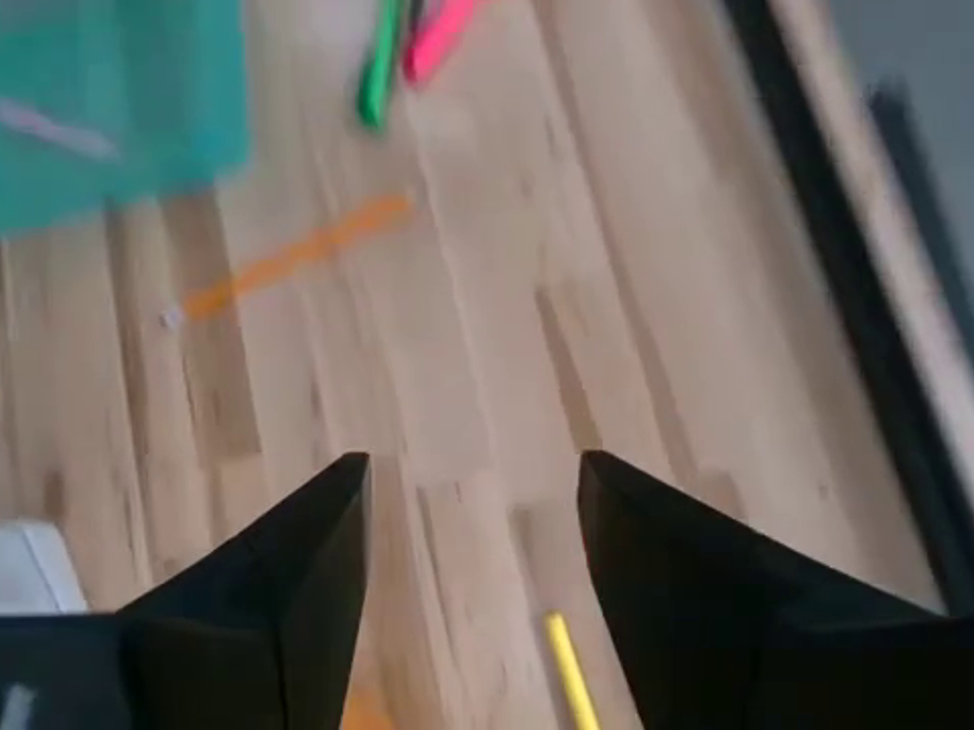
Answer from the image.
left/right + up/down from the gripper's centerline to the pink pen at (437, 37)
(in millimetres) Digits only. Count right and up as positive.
+0, +103

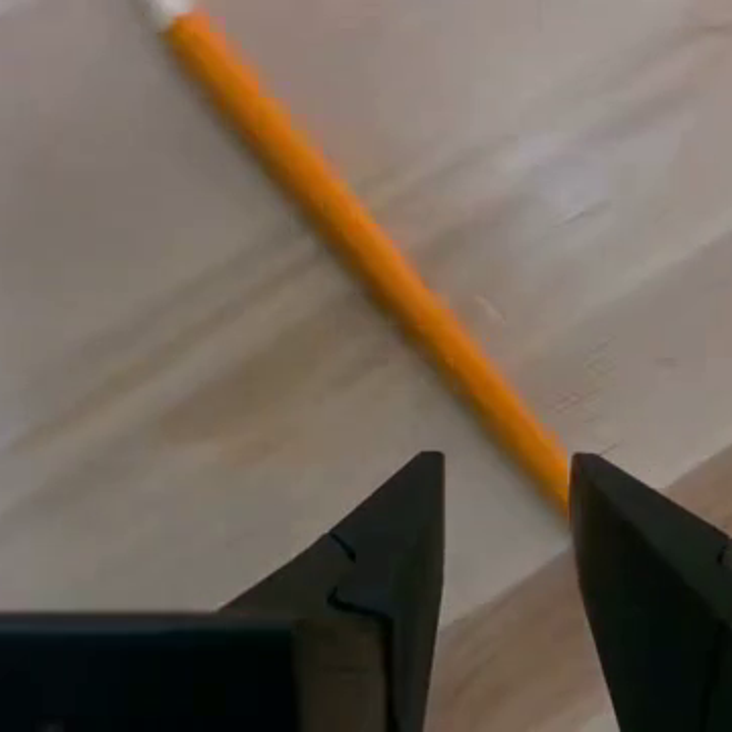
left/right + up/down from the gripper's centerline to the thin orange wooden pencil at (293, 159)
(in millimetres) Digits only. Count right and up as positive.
-38, +51

